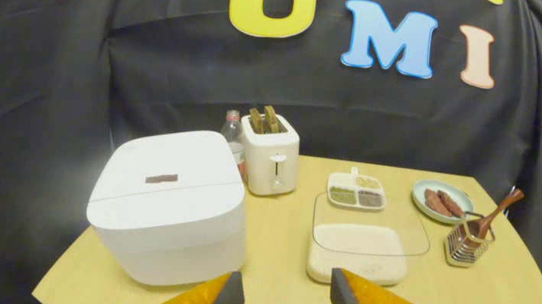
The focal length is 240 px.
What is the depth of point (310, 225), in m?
0.563
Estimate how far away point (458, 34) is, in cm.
61.6
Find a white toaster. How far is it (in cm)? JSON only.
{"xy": [272, 147], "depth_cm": 58.6}
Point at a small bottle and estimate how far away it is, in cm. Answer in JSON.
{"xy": [231, 131], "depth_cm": 62.3}
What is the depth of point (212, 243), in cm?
34.6
